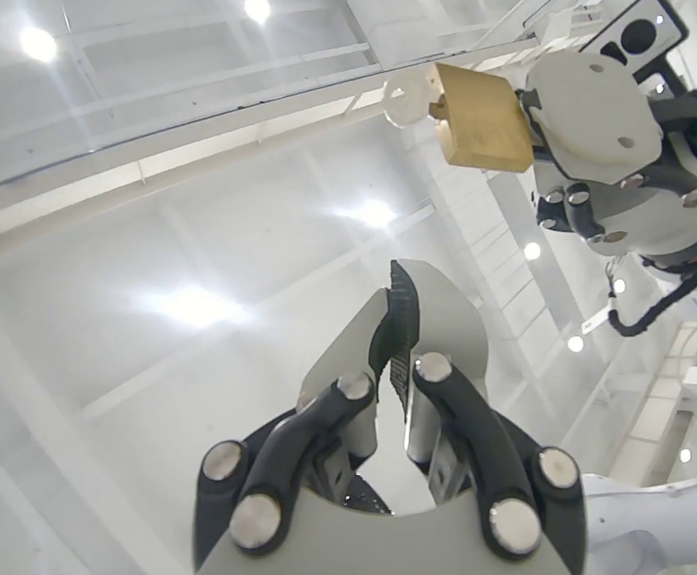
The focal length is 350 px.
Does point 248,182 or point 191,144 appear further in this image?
point 248,182

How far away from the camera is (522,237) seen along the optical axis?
153.56 inches

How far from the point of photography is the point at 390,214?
339.7 centimetres

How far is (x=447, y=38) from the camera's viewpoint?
3583mm

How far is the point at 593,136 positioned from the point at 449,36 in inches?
177.14

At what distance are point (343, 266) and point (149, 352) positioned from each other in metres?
1.60

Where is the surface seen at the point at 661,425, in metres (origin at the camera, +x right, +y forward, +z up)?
(3.713, 3.751, -1.641)

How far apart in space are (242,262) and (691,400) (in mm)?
5278

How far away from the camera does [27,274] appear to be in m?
2.24

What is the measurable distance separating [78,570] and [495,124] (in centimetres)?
335.9

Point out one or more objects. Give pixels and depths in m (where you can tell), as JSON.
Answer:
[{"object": "padlock", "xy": [482, 117], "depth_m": 0.121}, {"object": "silver key", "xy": [406, 99]}]

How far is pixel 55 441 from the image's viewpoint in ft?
7.27

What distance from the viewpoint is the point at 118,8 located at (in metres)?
2.53

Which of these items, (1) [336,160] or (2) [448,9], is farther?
(2) [448,9]

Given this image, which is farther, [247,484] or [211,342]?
[211,342]

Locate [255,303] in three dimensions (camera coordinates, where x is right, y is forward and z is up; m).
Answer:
(-0.706, 2.807, -0.119)

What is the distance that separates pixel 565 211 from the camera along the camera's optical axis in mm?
162

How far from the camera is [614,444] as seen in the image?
399.2cm
